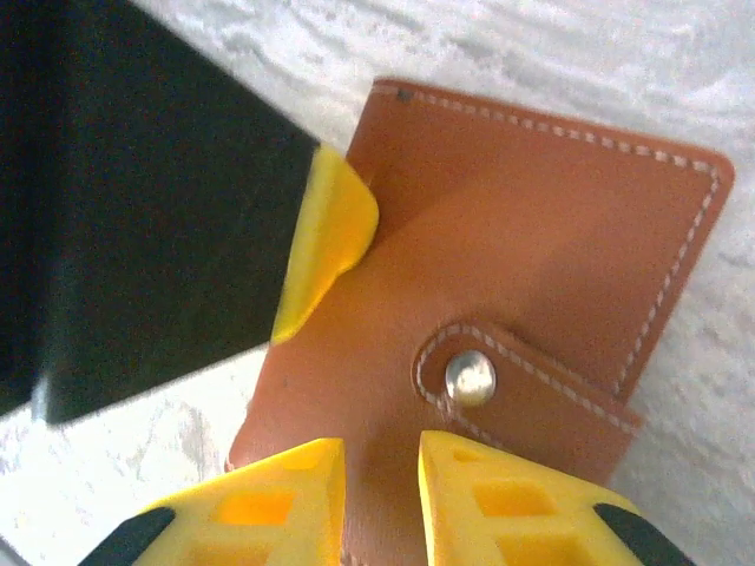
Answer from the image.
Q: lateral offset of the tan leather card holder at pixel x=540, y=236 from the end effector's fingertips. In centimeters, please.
3.1 to the right
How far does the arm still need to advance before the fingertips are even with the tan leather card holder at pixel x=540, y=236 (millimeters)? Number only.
16
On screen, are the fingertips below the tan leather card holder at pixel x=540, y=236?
yes
